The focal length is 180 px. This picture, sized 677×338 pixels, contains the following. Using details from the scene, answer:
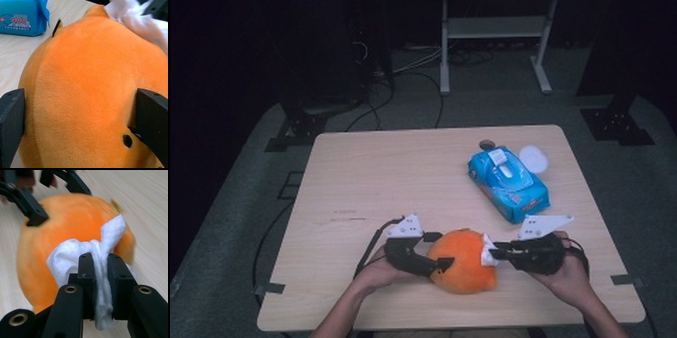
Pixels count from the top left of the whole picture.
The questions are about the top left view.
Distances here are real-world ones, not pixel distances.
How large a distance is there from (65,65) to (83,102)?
0.81 inches

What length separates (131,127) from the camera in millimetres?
93

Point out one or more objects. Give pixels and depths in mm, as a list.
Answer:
- wipe (140, 16): 137 mm
- toy (95, 93): 88 mm

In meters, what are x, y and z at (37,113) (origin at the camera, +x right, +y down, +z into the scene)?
(-0.022, 0.014, 0.082)

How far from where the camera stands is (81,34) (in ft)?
0.331

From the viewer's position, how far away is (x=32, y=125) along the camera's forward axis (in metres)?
0.081

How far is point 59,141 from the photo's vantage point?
0.259ft

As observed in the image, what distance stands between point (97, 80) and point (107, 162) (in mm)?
39

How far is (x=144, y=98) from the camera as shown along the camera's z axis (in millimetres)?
90

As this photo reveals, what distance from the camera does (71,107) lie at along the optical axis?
0.083 m

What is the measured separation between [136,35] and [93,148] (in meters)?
0.074

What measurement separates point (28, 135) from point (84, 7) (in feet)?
1.265

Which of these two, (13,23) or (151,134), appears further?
(13,23)

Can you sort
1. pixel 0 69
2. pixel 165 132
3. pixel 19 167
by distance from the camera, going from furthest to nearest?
pixel 0 69
pixel 19 167
pixel 165 132

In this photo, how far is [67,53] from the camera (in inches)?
3.63

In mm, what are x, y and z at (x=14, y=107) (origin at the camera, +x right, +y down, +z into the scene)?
(-30, 10, 73)

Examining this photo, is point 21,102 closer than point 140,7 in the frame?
Yes

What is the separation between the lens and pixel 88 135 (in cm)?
8.1
